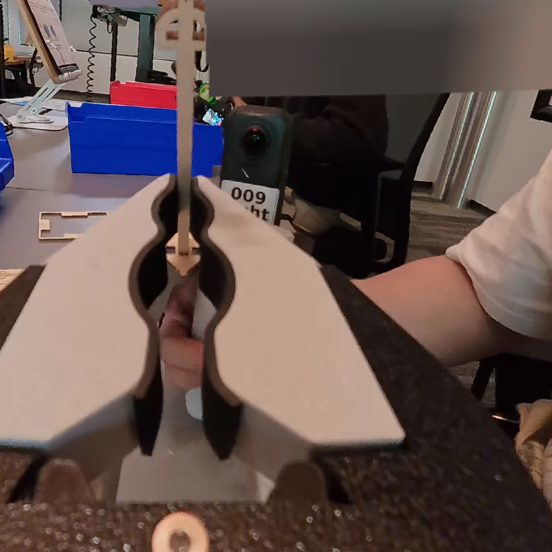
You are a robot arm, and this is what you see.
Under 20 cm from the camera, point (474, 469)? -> yep
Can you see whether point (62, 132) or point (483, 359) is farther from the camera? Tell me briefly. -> In this photo, of point (62, 132) and point (483, 359), the more distant one is point (62, 132).
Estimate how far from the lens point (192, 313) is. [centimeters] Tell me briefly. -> The camera sees point (192, 313) at a depth of 29.0 cm.
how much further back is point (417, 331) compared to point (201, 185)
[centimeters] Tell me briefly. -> The distance from the camera to point (417, 331) exceeds that to point (201, 185) by 30.2 cm.
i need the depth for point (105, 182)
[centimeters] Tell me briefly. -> Point (105, 182) sits 72.5 cm from the camera.
